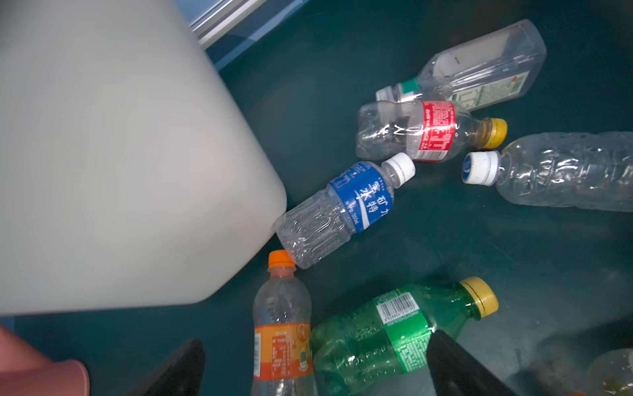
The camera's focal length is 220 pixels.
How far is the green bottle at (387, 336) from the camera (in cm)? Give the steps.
True size ≈ 16.0 cm
Edges: (314, 367), (493, 292)
Size in pixels = √((493 - 314)² + (367 - 292)²) = 194 px
Depth = focal length · true size / size in pixels = 220 · 16.0 / 194 = 18.1 cm
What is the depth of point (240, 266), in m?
0.272
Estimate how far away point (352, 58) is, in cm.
37.3
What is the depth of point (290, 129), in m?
0.353
